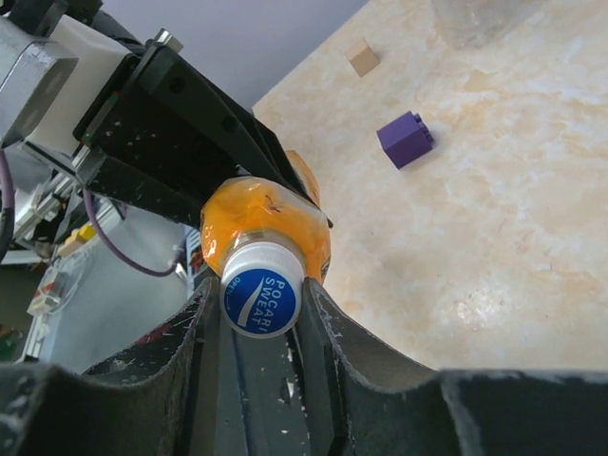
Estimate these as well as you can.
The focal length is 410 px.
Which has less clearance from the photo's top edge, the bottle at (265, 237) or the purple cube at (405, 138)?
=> The purple cube.
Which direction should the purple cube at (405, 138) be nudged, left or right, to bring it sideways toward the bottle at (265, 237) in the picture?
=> Left.
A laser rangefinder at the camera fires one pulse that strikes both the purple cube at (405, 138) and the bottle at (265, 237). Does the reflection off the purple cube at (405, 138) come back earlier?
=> No.
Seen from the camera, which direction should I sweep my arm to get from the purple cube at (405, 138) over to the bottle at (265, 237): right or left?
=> Left.
